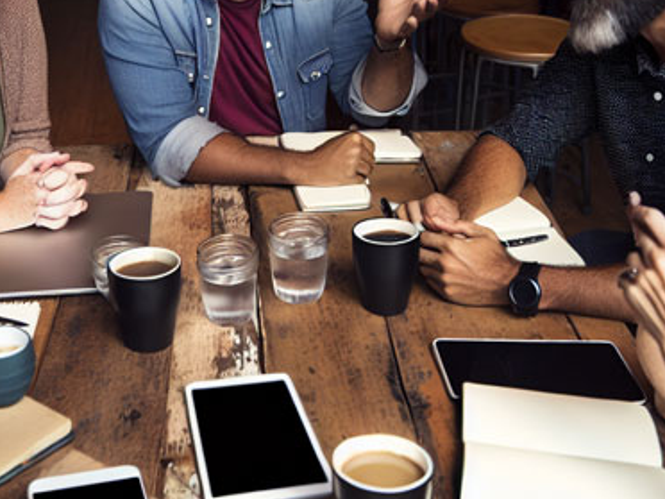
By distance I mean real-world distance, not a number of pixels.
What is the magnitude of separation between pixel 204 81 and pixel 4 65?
487mm

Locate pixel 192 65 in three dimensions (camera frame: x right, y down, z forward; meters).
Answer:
(-0.30, -0.40, 2.35)

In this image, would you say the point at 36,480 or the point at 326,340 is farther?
the point at 326,340

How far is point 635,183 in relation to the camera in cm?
209

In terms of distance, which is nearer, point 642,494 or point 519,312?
point 642,494

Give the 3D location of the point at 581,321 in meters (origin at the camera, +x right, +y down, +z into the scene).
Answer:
(0.32, 0.09, 1.44)

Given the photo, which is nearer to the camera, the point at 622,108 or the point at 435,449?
the point at 435,449

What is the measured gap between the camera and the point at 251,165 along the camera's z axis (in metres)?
1.84

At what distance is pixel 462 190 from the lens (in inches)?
70.1

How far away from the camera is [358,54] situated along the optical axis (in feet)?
8.22

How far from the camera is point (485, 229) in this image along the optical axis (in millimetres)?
1555

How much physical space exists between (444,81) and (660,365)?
360 centimetres

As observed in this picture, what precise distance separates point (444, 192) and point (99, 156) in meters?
0.63

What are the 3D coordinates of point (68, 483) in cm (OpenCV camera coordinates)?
(-25, 22, 104)

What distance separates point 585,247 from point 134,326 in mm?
1207

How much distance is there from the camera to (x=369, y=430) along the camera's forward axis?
46.4 inches

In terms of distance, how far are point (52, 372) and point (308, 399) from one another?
297mm

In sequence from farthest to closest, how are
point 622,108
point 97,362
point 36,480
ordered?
point 622,108
point 97,362
point 36,480

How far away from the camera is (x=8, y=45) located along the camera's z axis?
2.02m

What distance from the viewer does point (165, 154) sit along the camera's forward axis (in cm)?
191

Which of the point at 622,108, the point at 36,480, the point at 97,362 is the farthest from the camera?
the point at 622,108

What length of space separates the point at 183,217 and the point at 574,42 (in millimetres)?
796

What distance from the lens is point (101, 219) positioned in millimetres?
1662
